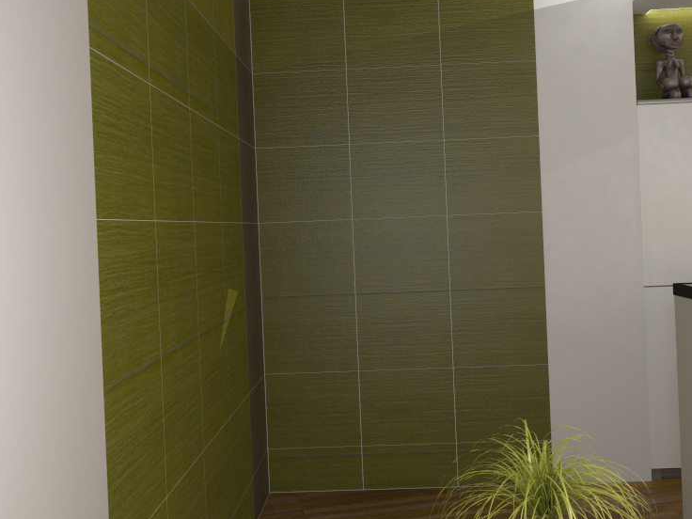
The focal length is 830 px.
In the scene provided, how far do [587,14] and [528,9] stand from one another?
1.05 feet

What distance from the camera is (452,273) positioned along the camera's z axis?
15.0 ft

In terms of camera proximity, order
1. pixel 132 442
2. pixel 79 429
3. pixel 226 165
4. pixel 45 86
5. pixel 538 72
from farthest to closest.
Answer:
pixel 538 72, pixel 226 165, pixel 132 442, pixel 79 429, pixel 45 86

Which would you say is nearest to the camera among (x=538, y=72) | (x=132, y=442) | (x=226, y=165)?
(x=132, y=442)

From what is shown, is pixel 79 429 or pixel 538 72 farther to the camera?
pixel 538 72

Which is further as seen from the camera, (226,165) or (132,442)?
(226,165)

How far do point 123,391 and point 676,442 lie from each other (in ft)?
11.3

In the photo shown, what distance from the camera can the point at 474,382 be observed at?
15.1 ft

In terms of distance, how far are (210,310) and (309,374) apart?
1.48 m

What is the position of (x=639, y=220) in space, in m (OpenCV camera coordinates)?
(1.60, -0.21, 4.53)

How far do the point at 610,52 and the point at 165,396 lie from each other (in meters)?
3.18

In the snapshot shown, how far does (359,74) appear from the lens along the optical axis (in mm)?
4567

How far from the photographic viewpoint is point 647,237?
454cm

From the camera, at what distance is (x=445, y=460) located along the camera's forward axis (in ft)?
15.2

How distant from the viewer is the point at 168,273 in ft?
8.75

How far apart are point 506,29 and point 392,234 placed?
1.29 metres

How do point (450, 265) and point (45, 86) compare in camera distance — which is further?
point (450, 265)

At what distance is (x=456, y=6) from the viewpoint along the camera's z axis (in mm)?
4525

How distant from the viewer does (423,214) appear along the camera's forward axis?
15.0 ft

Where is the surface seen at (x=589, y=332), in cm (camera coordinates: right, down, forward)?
(133, 40, 457)

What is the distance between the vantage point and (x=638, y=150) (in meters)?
4.52

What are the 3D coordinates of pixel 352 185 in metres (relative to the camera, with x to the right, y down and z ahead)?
(0.03, -0.41, 4.59)

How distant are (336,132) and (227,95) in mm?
928
